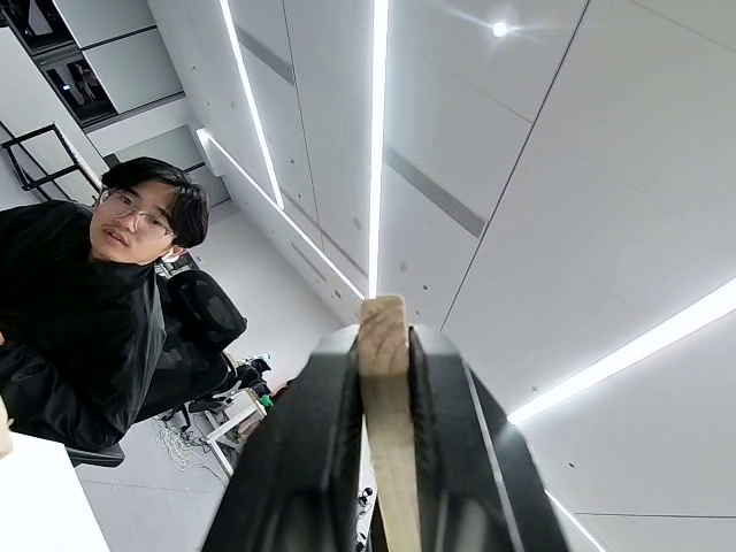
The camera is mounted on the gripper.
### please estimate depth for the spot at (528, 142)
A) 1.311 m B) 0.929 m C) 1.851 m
C)

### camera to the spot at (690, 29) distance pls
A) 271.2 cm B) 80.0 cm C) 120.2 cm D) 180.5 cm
C)

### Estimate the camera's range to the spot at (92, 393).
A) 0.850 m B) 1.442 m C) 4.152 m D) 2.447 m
A)

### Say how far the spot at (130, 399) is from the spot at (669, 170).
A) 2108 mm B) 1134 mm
A)

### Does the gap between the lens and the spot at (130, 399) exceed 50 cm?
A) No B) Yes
B)

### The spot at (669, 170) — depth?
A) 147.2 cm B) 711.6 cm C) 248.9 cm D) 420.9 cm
A)

